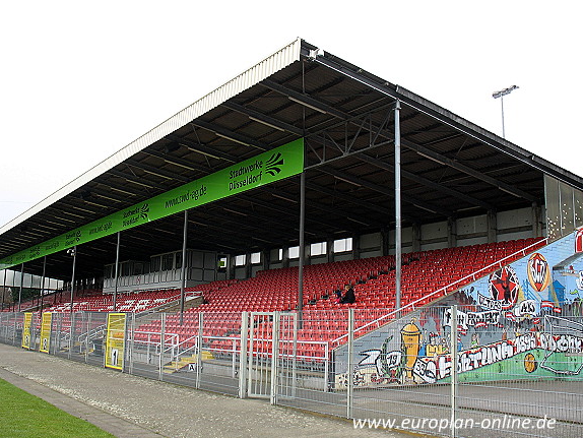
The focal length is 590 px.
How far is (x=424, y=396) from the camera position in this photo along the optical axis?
763cm

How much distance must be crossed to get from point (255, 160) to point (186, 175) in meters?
5.33

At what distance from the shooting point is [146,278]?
41.0 metres

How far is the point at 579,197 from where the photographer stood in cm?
1891

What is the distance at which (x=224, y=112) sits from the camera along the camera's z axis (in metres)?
16.1

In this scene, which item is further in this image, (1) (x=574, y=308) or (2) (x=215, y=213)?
(2) (x=215, y=213)

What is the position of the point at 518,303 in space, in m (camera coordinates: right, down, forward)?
(5.91, 2.19, 15.34)

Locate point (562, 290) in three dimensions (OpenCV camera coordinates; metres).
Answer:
(7.47, 1.96, 16.26)

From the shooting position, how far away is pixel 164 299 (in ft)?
110

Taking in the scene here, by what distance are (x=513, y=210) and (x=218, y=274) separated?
21199 mm

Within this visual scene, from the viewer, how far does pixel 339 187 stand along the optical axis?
22.2m

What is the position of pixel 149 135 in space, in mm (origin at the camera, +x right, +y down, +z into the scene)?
(-4530, -2664, 18700)

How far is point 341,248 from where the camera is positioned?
29.8 m

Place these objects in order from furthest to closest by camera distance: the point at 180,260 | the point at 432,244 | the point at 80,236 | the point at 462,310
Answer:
the point at 180,260, the point at 80,236, the point at 432,244, the point at 462,310

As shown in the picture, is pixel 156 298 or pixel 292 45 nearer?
pixel 292 45

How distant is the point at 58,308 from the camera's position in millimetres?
44254

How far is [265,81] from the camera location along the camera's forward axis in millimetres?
13622

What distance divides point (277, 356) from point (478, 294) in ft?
21.6

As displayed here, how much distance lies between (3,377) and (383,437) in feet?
33.7

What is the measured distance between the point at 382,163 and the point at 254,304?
7.95 meters

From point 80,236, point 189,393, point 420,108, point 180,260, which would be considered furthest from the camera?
point 180,260

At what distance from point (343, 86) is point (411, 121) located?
2591 mm

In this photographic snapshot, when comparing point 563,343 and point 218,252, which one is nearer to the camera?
point 563,343
